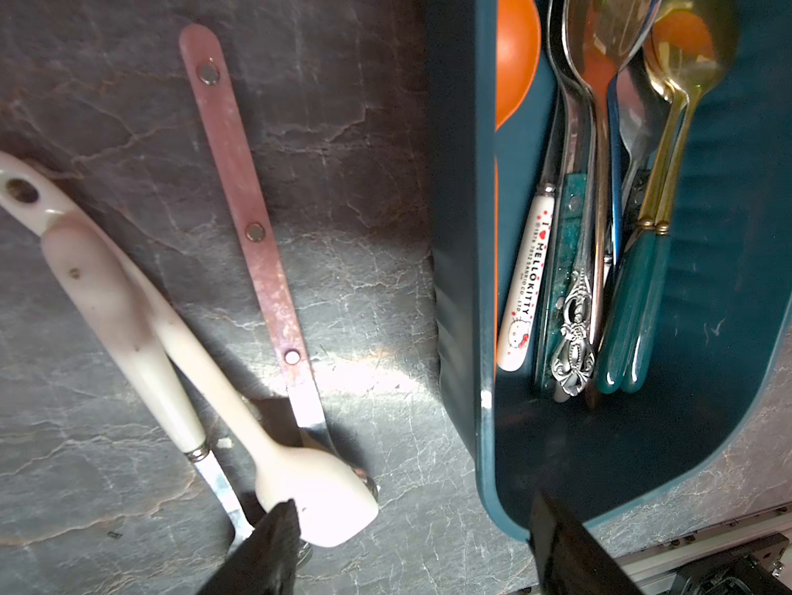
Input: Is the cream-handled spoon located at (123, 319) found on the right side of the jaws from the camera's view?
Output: No.
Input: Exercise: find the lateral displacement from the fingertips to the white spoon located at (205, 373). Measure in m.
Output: Left 0.079 m.
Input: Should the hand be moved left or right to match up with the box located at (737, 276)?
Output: Right.
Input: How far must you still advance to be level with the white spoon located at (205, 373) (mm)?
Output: Approximately 47 mm.
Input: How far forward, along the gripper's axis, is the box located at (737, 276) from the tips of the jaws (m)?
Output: Approximately 0.102 m.
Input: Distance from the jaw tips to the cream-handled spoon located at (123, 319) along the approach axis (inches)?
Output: Approximately 1.6 in.
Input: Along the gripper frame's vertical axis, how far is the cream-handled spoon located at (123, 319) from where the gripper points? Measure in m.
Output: Up 0.035 m.
